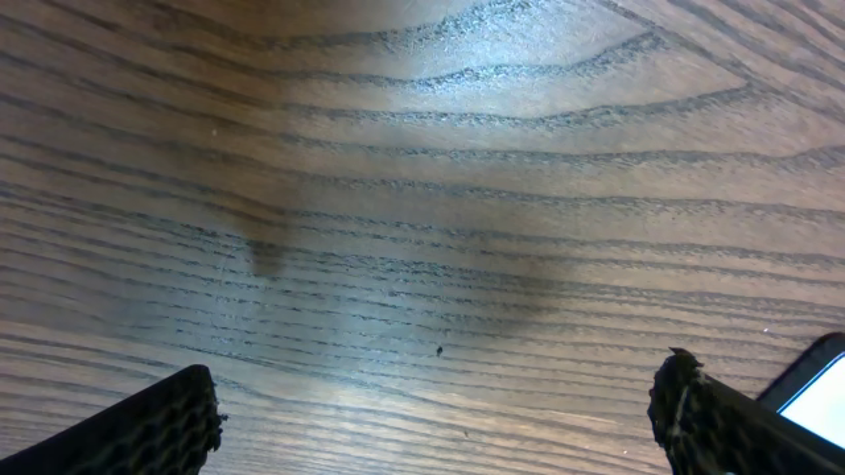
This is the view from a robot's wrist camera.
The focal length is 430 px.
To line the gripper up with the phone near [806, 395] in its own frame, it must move 5.1 cm down.
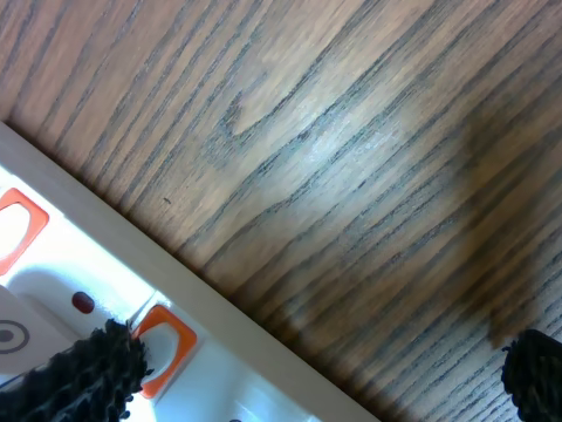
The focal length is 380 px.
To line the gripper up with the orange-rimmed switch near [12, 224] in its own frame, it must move 2.3 cm up.
